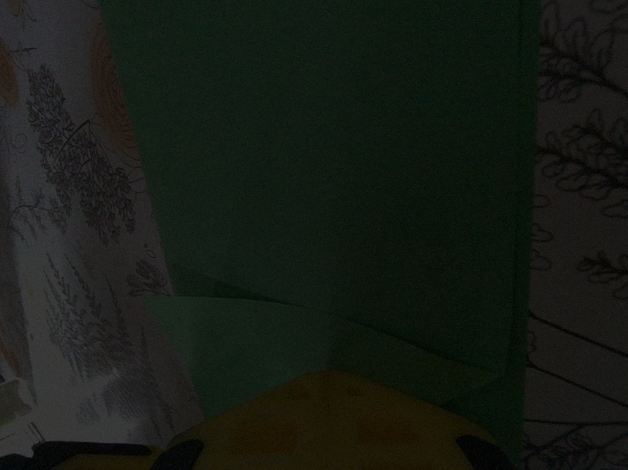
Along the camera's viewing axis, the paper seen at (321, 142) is 76 mm out.
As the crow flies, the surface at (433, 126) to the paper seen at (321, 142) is 22 mm.
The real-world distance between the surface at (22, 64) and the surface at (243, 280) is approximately 139 mm.
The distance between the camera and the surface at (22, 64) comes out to 162 mm.
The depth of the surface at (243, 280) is 103 mm.
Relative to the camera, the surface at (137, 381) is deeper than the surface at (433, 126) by 121 mm.
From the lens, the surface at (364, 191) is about 72 mm away.
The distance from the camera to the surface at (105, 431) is 246 mm.
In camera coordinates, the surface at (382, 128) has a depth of 67 mm.
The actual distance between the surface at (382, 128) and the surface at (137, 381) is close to 167 mm.
